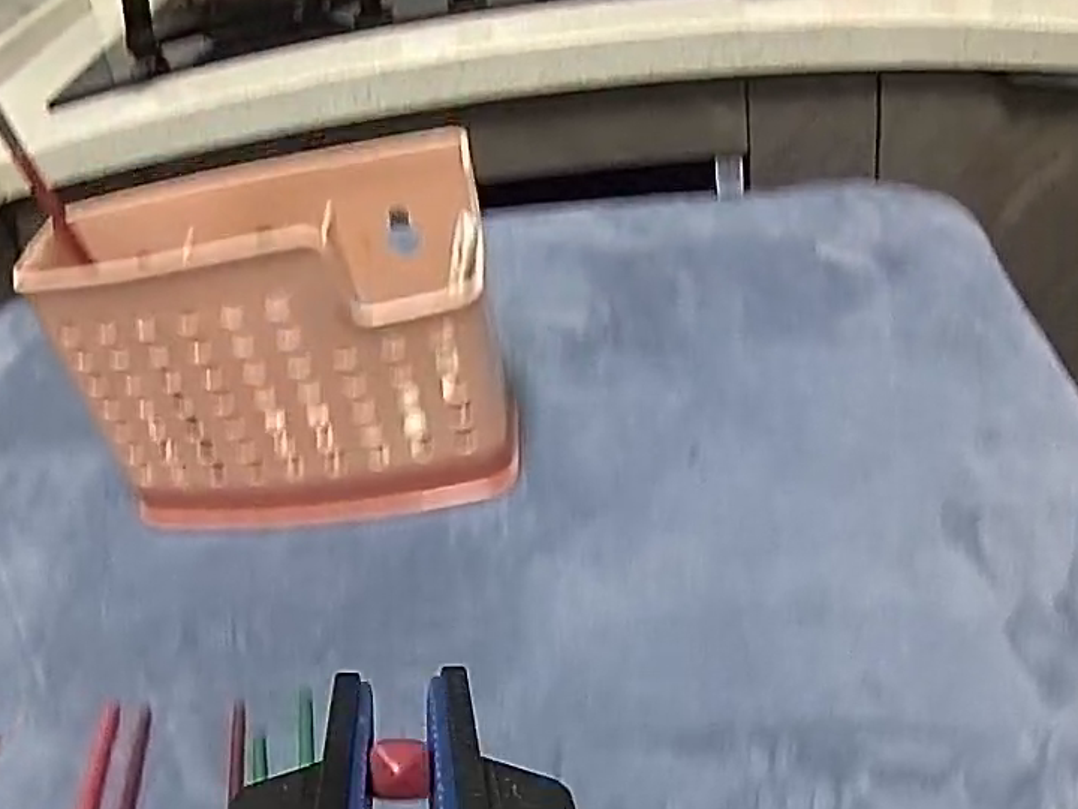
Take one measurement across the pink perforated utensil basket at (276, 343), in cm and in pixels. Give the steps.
True span ~ 16.2 cm
Opposite edges: (234, 170), (294, 523)
Span in pixels = sqrt((294 - 234)**2 + (523 - 170)**2) = 358 px
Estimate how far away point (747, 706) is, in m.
0.31
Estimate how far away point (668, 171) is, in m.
0.75
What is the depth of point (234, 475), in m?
0.42
